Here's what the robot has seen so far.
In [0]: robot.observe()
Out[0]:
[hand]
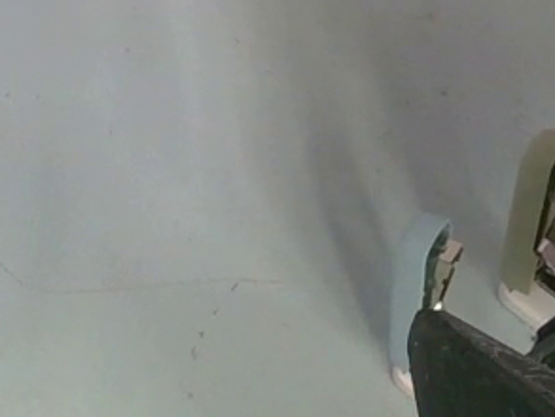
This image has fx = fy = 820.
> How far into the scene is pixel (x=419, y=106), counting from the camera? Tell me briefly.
Somewhere near 560 millimetres.
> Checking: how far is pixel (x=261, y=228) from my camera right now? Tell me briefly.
About 484 millimetres.
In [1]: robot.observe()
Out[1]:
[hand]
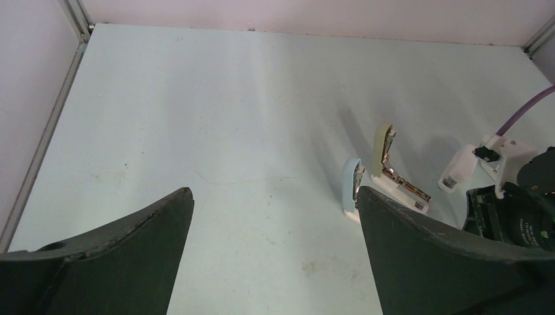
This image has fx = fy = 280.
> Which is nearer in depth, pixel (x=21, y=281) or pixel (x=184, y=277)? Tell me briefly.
Should be pixel (x=21, y=281).
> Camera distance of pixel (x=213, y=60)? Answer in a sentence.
It's 594 millimetres away.
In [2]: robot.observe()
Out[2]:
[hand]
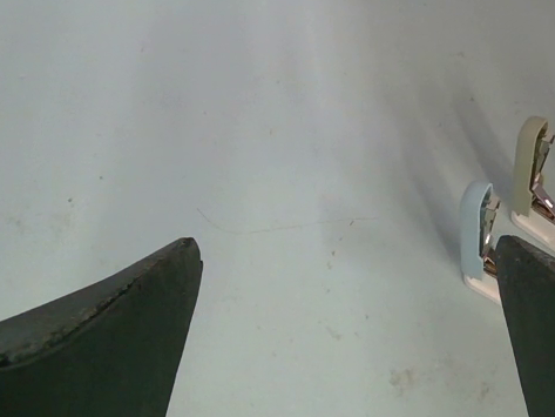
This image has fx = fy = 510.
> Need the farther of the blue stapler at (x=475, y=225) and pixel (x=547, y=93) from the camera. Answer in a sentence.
Pixel (x=547, y=93) lies farther out.
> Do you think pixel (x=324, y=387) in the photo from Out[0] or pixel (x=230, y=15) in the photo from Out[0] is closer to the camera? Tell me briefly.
Closer: pixel (x=324, y=387) in the photo from Out[0]
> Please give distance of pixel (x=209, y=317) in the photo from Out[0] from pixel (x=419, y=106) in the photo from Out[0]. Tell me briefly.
Around 215 millimetres.
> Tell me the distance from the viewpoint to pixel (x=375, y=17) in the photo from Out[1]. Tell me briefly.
Somewhere near 681 millimetres.
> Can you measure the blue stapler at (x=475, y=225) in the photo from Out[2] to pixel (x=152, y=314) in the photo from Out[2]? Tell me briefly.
Around 300 millimetres.
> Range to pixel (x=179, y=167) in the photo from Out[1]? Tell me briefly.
453 millimetres.
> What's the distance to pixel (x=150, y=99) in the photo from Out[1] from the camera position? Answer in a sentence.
Its depth is about 519 millimetres.
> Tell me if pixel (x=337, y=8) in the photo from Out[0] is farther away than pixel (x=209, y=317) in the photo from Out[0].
Yes
